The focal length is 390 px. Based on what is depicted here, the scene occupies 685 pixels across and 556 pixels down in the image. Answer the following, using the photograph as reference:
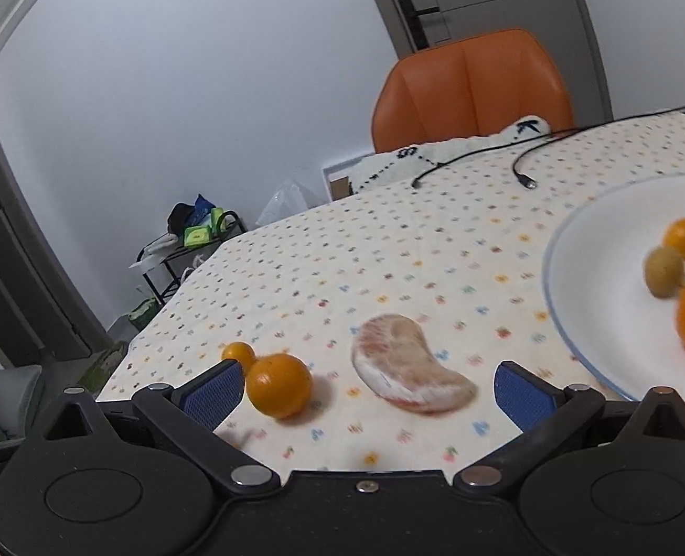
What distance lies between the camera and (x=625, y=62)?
1024 mm

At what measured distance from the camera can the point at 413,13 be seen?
1.303m

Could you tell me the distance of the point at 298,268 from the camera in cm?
39.7

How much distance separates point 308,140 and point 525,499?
177.5 centimetres

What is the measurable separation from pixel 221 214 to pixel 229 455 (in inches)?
74.06

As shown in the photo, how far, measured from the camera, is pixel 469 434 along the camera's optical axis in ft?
0.537

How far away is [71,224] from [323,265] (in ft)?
8.468

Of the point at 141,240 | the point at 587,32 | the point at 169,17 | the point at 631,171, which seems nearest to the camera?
the point at 631,171

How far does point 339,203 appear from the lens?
0.525m

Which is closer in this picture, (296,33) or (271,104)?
(296,33)

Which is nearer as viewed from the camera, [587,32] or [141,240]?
[587,32]

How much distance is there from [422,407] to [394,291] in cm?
12.3

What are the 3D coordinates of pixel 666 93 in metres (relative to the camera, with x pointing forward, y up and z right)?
(0.844, 0.607, 1.049)

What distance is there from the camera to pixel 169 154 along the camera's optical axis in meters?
1.818

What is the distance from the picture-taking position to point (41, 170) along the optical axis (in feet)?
6.511

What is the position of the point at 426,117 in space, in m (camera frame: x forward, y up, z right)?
(0.852, 0.377, 0.194)

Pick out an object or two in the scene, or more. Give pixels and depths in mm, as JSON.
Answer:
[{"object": "pomelo segment", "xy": [408, 369], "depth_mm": 196}, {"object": "white plate", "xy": [597, 248], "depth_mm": 193}, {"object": "orange", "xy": [279, 384], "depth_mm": 208}]

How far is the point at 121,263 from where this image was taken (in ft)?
7.418
